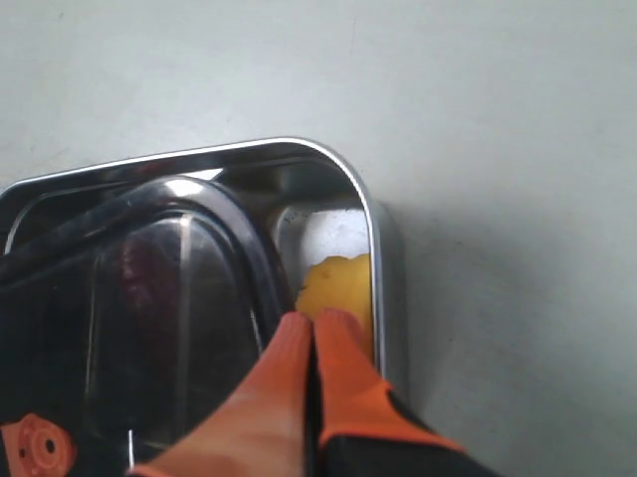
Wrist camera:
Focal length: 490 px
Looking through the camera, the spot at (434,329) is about 7.8 inches away.
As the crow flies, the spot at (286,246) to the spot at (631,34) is 6.4 inches.
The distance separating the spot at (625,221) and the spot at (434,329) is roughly 3.1 inches.
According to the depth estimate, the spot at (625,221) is 6.7 inches from the camera.
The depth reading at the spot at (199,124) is 10.9 inches.
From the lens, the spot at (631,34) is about 7.0 inches away.
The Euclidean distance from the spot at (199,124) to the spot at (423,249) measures 5.8 inches.
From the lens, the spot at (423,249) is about 8.0 inches away.
